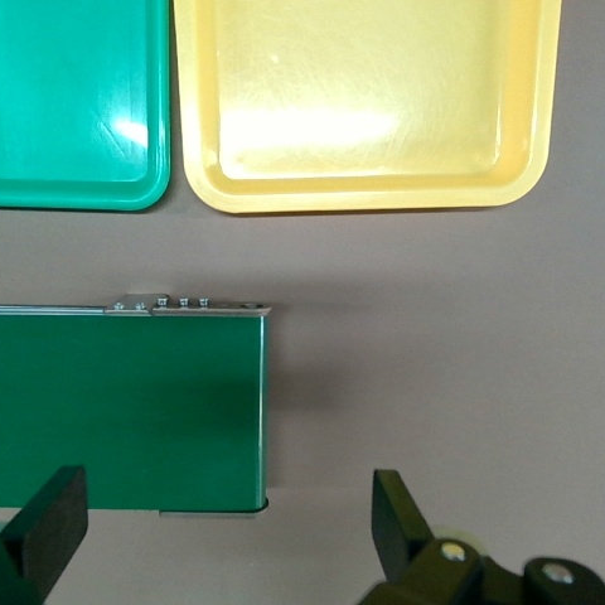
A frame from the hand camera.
Would the fingertips undershoot the level of the yellow tray @ x=323, y=106 were the gripper moved 10 cm forward along its axis? Yes or no?
=> Yes
Right or left — which way should the gripper go to line up with the yellow tray @ x=323, y=106?
=> Right
In the picture, would the yellow tray @ x=323, y=106 be moved right or left to get to the green tray @ x=29, y=103?
=> Left
